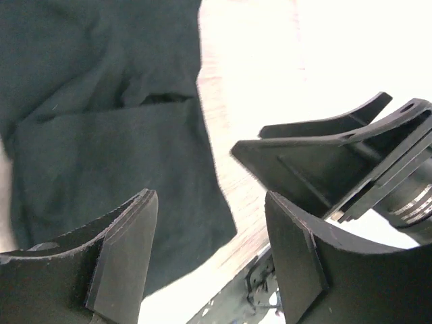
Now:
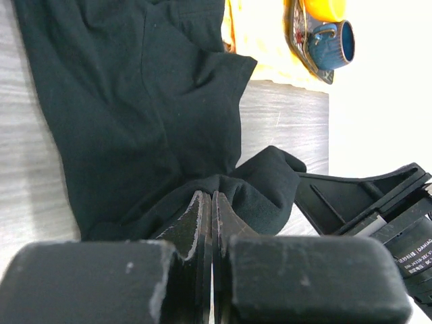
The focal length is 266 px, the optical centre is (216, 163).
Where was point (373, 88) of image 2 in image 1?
out of view
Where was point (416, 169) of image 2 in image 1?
moved
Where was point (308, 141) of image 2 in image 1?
[280, 46]
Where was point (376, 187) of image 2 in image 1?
moved
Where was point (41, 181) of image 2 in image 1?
out of view
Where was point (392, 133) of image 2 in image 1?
[366, 29]
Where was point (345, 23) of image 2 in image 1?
out of view
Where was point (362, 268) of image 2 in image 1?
on the gripper
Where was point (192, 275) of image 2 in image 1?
on the gripper
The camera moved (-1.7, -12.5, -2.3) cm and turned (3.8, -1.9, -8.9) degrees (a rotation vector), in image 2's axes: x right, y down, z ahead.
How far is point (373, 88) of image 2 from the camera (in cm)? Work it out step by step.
Same point in image 1: out of view, so can't triangulate
Depth by eye ≈ 60.2 cm
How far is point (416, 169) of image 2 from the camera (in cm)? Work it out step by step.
Same point in image 1: it moved, so can't triangulate
Depth by eye ≈ 21.5 cm
